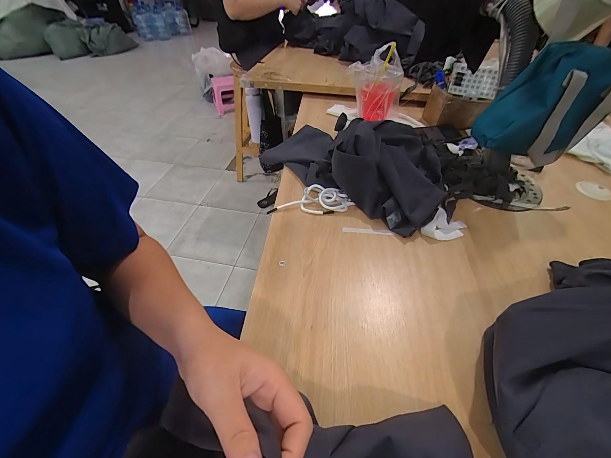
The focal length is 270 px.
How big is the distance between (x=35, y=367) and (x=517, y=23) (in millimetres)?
799

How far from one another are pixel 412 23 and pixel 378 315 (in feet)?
3.684

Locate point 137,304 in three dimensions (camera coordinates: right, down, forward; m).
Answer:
(-0.170, 0.076, 0.272)

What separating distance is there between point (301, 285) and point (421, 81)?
36.71 inches

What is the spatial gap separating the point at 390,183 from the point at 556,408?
38.6cm

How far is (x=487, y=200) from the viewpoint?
0.572 meters

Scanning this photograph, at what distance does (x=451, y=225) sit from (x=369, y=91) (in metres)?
0.455

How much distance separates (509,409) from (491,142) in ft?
1.381

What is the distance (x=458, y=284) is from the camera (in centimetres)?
43.4

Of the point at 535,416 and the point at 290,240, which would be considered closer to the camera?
the point at 535,416

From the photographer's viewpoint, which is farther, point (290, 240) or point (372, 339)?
point (290, 240)

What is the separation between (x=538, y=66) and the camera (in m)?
0.420

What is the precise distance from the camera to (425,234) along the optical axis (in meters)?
0.503

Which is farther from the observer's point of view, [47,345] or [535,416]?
[535,416]

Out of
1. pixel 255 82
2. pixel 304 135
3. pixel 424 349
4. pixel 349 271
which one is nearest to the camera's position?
pixel 424 349

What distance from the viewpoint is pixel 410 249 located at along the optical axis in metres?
0.484

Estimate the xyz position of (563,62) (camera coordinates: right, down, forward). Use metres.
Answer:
(0.368, -0.238, 0.384)

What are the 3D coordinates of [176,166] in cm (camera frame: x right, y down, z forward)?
(-98.0, -47.9, 204.7)

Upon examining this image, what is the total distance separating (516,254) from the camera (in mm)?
477

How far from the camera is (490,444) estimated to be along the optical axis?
292 millimetres

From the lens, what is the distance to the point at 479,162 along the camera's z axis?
603 millimetres

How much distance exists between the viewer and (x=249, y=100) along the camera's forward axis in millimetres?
1250

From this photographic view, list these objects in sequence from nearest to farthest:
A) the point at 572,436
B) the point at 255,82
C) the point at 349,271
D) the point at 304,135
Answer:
the point at 572,436 → the point at 349,271 → the point at 304,135 → the point at 255,82
